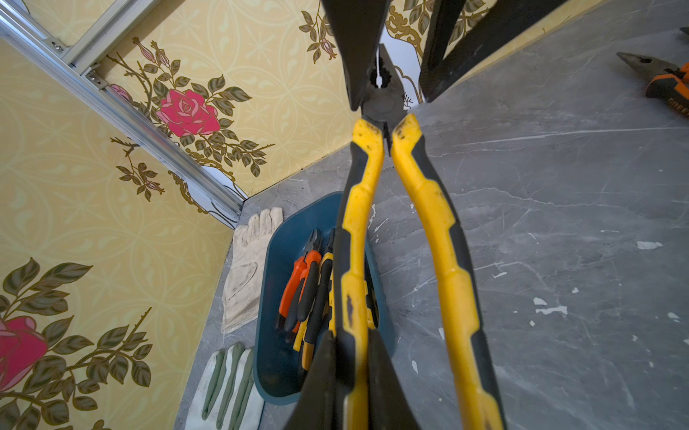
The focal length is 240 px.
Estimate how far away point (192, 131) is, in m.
0.58
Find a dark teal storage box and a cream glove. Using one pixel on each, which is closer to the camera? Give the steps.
Dark teal storage box: at (276, 359), depth ≈ 29.1 cm
Cream glove: at (252, 236), depth ≈ 54.6 cm
Depths: 29.1 < 54.6
Answer: dark teal storage box
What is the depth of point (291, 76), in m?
0.52
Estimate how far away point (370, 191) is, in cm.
9.1
